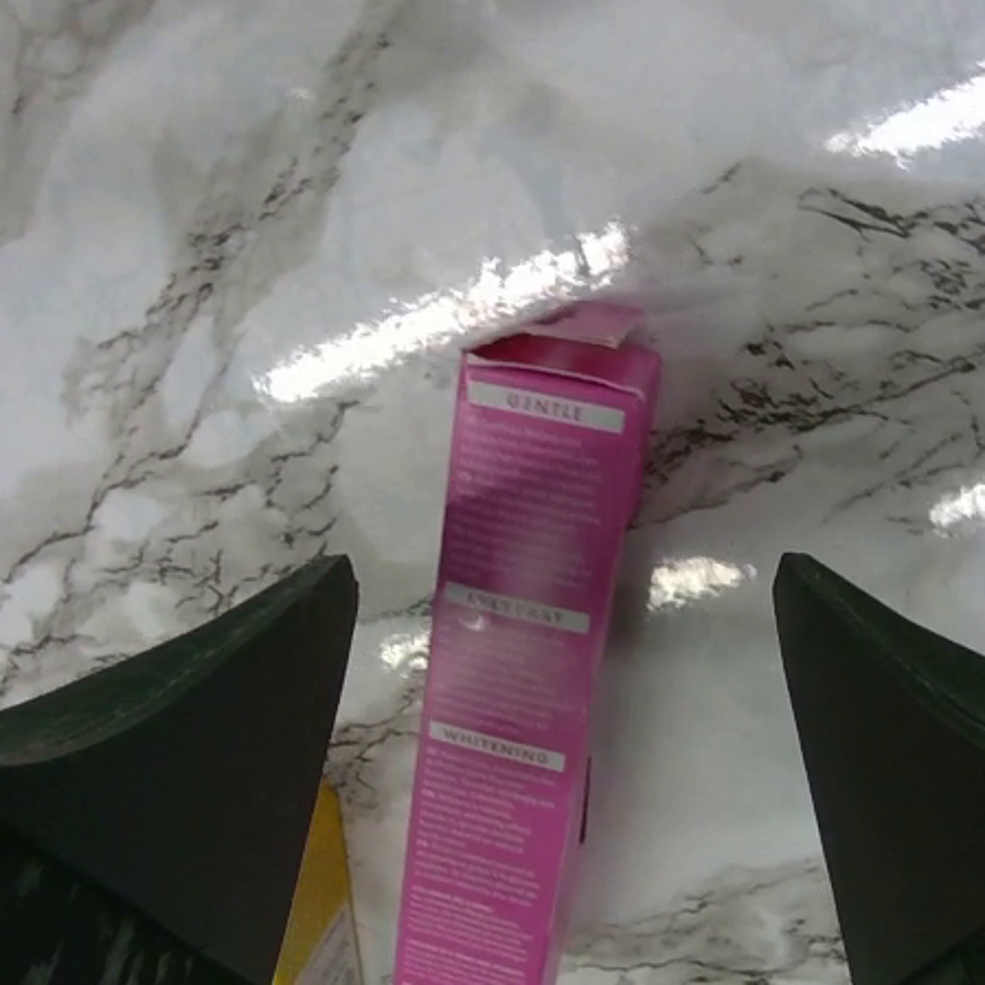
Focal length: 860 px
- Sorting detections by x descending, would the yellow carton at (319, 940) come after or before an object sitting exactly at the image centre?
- After.
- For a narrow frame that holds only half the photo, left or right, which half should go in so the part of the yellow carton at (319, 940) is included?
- Left.
